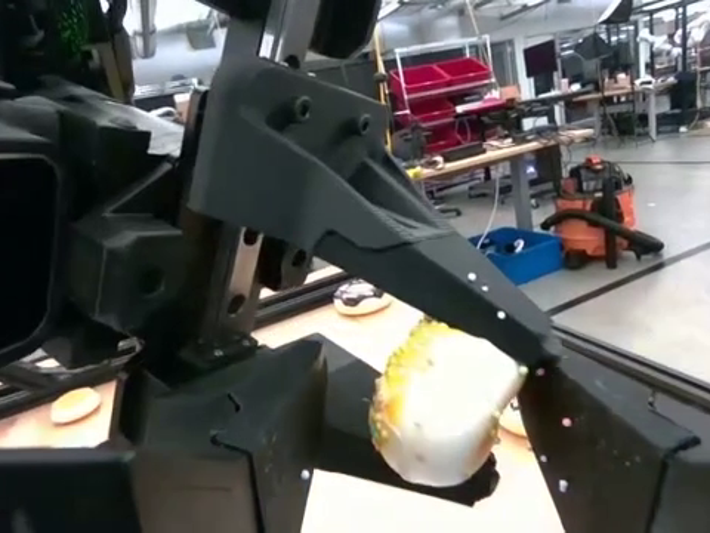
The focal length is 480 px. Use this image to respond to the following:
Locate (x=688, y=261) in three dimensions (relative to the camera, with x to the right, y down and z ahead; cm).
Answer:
(179.3, -2.7, 246.4)

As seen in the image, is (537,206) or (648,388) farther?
(537,206)

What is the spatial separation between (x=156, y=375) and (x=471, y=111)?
362.7cm

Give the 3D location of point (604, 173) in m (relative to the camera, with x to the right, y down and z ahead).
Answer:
(1.406, -0.520, 2.619)

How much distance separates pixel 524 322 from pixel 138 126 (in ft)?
0.308

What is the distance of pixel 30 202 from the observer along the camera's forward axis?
98 millimetres

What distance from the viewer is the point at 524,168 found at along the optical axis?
3.045 m

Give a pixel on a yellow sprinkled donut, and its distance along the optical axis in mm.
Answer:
(440, 403), 87 mm

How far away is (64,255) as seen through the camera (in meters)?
0.106

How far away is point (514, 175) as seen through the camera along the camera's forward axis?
3081 mm

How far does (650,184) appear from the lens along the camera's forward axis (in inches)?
157.33

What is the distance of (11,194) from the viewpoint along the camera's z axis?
9.4 cm

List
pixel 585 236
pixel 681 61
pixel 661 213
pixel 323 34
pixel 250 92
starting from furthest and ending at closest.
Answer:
1. pixel 681 61
2. pixel 661 213
3. pixel 585 236
4. pixel 323 34
5. pixel 250 92

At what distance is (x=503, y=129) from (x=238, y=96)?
3.587 metres

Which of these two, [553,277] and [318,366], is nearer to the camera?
[318,366]

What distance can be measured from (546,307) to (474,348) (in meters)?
2.430

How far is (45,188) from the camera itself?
0.328 feet

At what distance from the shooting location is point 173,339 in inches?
4.63
